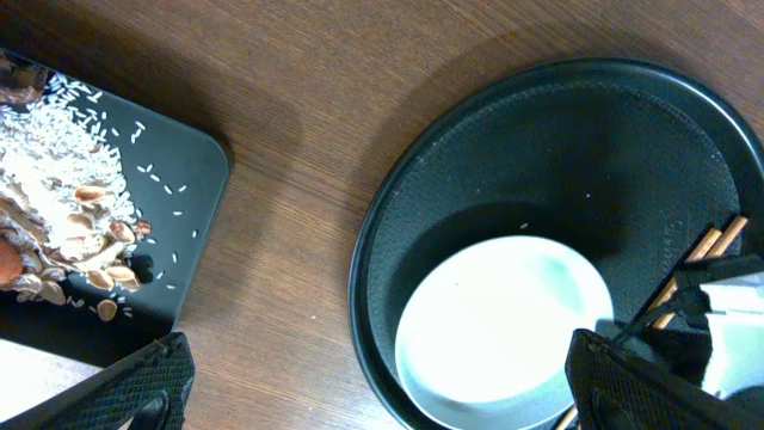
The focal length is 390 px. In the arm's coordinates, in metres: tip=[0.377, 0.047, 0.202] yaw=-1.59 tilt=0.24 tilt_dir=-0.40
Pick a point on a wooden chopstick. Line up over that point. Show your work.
Wooden chopstick: pixel (714, 243)
Spot straight below the gripper: (358, 195)
Error right in the picture: about 0.310 m
Error up in the picture: about -0.042 m
Picture right, in the arm's axes = (cos(yaw), sin(yaw)) = (cos(-1.59), sin(-1.59)) = (-0.019, -1.000)
Picture up, in the arm's axes = (-sin(yaw), cos(yaw)) = (1.000, -0.019)
Move = error right * picture right + error up * picture up = 0.310 * (-0.019, -1.000) + (-0.042) * (1.000, -0.019) = (-0.048, -0.309) m
Goal = tip + move = (0.377, 0.047) + (-0.048, -0.309) = (0.329, -0.262) m
Length of the move = sqrt((-0.048)^2 + (-0.309)^2) = 0.313 m
Lined up already (within 0.02 m)? 0.313 >= 0.02, so no
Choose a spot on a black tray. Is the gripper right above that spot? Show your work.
Black tray: pixel (595, 149)
Spot straight below the gripper: (358, 195)
Error right in the picture: about 0.189 m
Error up in the picture: about 0.037 m
Picture right, in the arm's axes = (cos(yaw), sin(yaw)) = (cos(-1.59), sin(-1.59)) = (-0.019, -1.000)
Picture up, in the arm's axes = (-sin(yaw), cos(yaw)) = (1.000, -0.019)
Move = error right * picture right + error up * picture up = 0.189 * (-0.019, -1.000) + 0.037 * (1.000, -0.019) = (0.033, -0.190) m
Goal = tip + move = (0.377, 0.047) + (0.033, -0.190) = (0.410, -0.143) m
Length of the move = sqrt(0.033^2 + (-0.190)^2) = 0.193 m
Lined up (within 0.02 m)? 0.193 >= 0.02, so no
